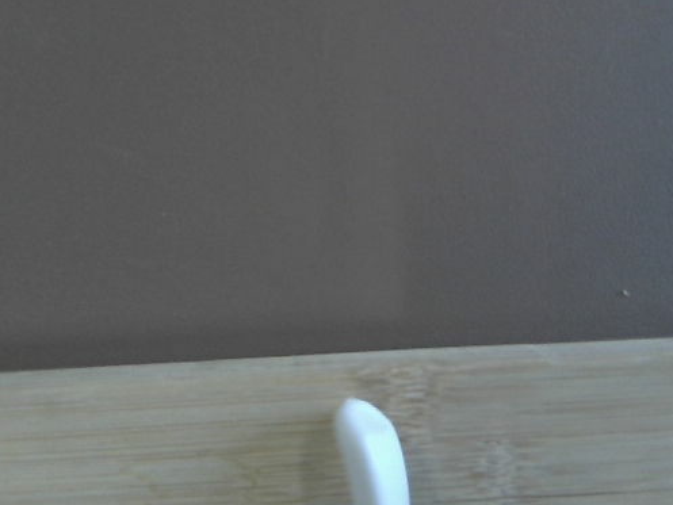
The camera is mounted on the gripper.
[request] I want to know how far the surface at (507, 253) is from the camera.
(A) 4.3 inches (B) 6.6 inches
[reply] B
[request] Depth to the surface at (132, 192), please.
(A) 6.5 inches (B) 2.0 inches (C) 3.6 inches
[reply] A
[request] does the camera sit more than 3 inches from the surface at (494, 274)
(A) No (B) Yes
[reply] B
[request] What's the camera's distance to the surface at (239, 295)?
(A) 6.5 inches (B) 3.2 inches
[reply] A
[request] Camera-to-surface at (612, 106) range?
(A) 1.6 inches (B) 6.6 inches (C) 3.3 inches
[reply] B
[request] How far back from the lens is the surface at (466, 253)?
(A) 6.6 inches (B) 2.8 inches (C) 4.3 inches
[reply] A
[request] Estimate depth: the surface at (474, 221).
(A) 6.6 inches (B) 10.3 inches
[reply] A
